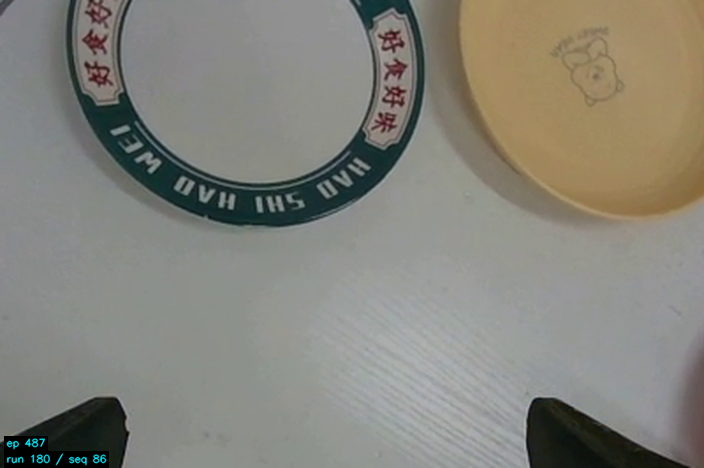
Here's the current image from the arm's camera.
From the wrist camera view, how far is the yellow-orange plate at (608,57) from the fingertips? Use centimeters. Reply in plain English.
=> About 35.7 centimetres straight-line.
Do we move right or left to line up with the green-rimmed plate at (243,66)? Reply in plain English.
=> The answer is left.
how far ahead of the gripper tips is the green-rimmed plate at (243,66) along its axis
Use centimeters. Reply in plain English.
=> The green-rimmed plate at (243,66) is 25.1 centimetres ahead.
